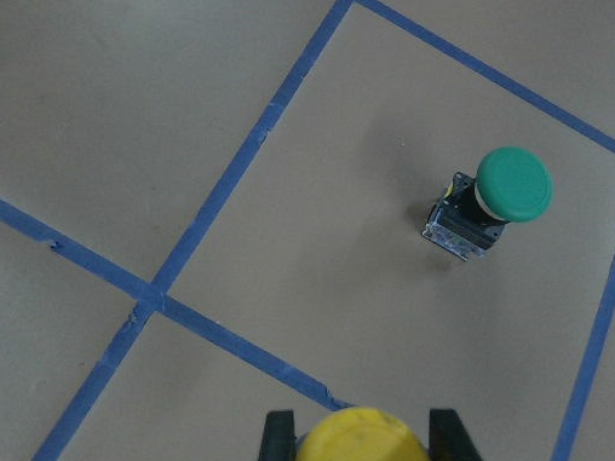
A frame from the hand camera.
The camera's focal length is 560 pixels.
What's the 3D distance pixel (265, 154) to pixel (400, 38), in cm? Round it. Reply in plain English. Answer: Around 13 cm.
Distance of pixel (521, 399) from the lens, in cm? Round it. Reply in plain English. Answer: Pixel (521, 399) sits about 31 cm away.
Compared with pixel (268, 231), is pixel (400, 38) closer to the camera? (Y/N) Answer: N
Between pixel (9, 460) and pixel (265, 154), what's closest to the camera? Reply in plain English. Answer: Pixel (9, 460), it seems.
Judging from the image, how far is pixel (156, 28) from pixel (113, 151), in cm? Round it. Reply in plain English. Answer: Around 9 cm, point to point.
